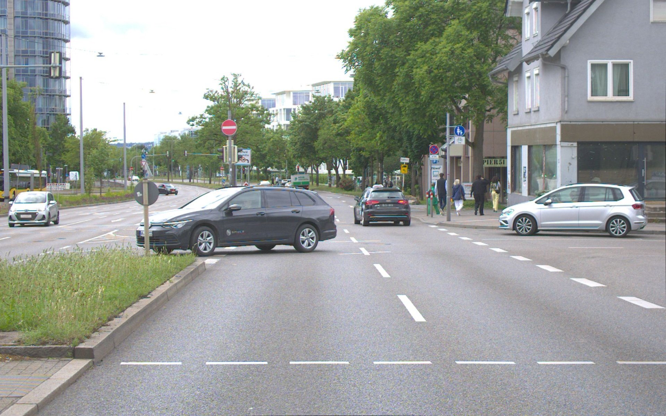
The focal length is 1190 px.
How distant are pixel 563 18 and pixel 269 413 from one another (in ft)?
135

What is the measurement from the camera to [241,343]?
11.3 metres

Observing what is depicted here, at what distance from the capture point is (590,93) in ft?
143

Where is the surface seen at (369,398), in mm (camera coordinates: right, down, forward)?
(275, 1391, 8537)

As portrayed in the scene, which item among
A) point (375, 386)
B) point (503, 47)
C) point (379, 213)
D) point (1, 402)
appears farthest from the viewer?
point (503, 47)

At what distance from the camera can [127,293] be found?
530 inches

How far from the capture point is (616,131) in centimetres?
4365

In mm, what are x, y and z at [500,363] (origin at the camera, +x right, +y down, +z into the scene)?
(1459, 1370, 10254)

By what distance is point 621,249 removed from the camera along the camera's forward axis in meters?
29.0

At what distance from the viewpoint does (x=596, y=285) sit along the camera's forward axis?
59.5ft

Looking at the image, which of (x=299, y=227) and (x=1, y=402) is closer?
(x=1, y=402)

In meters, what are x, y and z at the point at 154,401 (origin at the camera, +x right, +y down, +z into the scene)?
(-1.24, 1.39, 8.40)

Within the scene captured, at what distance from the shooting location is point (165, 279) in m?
15.8

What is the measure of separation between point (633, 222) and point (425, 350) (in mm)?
24587

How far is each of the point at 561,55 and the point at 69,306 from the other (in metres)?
34.3

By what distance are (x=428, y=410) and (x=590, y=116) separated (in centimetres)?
3693

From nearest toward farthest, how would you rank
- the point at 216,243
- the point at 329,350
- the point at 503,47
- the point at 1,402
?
the point at 1,402 → the point at 329,350 → the point at 216,243 → the point at 503,47

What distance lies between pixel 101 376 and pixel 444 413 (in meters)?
2.86

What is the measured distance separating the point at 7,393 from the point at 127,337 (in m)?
2.69

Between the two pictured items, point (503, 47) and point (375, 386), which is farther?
point (503, 47)

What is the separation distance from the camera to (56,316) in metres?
10.8

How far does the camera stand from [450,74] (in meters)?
58.3
